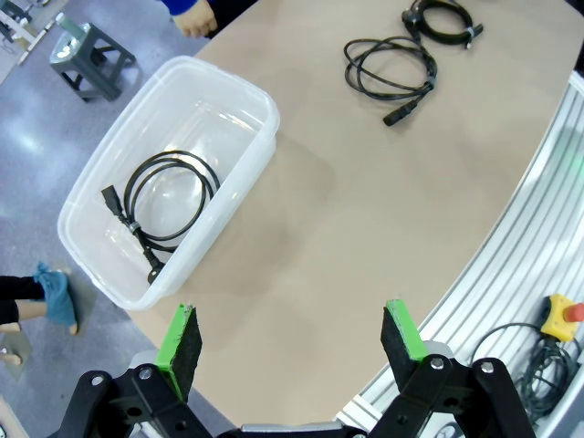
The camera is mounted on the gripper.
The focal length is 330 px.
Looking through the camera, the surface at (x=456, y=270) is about 438 mm away.
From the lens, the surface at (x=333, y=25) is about 536 mm away.
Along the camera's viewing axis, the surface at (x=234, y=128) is 516 mm out.
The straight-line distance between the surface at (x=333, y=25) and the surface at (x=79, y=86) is 1886 mm.
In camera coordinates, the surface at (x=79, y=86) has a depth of 1669 mm.
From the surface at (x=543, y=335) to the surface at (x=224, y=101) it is 757 mm.
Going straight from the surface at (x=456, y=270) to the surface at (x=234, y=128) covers 407 mm.
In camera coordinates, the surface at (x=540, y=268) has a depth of 547 mm.
